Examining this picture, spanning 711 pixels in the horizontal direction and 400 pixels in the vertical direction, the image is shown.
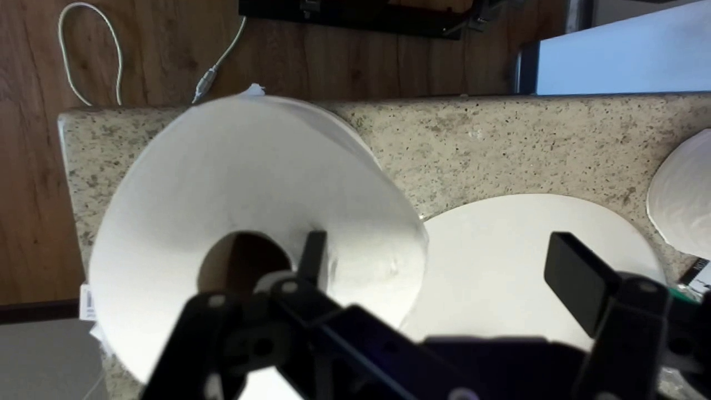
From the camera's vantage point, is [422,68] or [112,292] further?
[422,68]

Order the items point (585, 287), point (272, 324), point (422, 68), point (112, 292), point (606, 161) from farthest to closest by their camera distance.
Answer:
point (422, 68) → point (606, 161) → point (112, 292) → point (585, 287) → point (272, 324)

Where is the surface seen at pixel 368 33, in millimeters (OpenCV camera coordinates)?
(28, -484, 1179)

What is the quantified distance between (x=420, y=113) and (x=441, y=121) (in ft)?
0.07

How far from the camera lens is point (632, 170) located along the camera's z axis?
1.434 ft

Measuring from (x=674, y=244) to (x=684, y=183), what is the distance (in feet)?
0.26

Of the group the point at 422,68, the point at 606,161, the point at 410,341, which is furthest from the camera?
the point at 422,68

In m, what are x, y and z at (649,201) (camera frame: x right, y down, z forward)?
(0.316, 0.001, 0.444)

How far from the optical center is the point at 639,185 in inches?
17.40

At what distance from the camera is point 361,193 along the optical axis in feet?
0.52

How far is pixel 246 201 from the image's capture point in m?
0.15

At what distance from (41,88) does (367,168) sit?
1.29 m

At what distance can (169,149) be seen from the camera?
0.15m

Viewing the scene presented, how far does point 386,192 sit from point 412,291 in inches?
1.77

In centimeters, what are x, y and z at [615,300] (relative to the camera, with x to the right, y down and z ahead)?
(6.5, 2.5, 10.3)

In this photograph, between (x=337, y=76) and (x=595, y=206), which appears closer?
(x=595, y=206)

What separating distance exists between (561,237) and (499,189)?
0.923ft

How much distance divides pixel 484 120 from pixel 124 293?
0.34m

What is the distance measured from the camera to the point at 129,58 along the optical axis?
3.625 ft

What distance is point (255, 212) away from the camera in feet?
0.50

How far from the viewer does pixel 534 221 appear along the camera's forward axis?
1.474ft

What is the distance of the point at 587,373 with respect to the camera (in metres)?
0.07

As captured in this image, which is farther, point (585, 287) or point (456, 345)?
point (585, 287)
